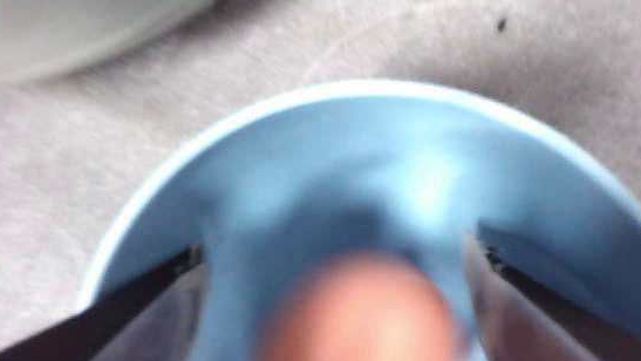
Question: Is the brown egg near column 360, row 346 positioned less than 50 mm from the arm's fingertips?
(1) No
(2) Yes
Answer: (2) Yes

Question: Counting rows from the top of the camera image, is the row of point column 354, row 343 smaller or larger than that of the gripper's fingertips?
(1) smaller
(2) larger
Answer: (2) larger

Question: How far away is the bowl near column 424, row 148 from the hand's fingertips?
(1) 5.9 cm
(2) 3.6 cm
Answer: (2) 3.6 cm

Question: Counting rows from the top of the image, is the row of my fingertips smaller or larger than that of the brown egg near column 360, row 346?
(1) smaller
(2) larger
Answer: (1) smaller

